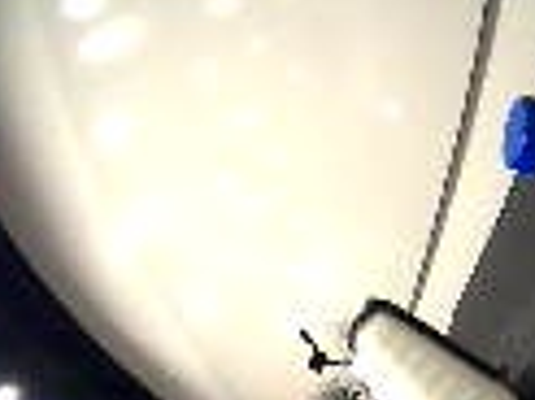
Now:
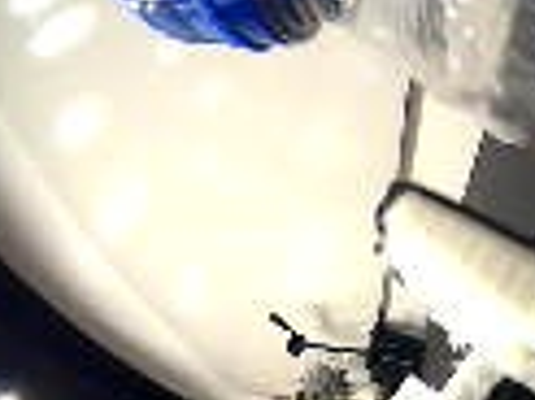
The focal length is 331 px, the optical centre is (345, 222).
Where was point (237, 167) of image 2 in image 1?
[297, 192]
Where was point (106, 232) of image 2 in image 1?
[147, 239]
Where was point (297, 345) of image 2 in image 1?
[318, 362]
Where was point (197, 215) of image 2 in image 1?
[248, 231]
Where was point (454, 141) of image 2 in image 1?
[487, 186]
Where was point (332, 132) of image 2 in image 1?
[388, 171]
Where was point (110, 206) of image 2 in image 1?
[159, 215]
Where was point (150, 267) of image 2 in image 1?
[184, 276]
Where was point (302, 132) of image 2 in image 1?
[362, 168]
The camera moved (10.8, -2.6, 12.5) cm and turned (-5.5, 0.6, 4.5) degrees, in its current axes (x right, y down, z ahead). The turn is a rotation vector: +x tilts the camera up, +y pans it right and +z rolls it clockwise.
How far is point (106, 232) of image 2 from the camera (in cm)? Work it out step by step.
In image 1: (147, 239)
Lens distortion: too large to triangulate
Estimated depth ≈ 115.7 cm
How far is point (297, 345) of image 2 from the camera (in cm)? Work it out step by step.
In image 1: (318, 362)
Lens distortion: too large to triangulate
Estimated depth ≈ 127.7 cm
